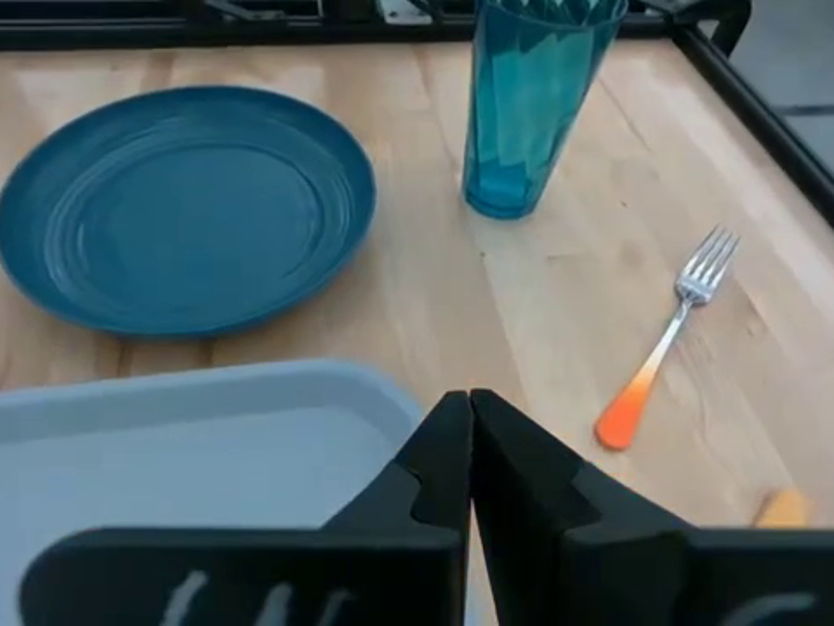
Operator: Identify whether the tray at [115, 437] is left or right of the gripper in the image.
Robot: left
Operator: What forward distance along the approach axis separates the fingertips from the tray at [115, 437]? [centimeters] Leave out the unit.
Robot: 16.5
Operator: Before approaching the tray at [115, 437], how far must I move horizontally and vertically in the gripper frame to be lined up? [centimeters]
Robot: left by 17.0, down by 11.2
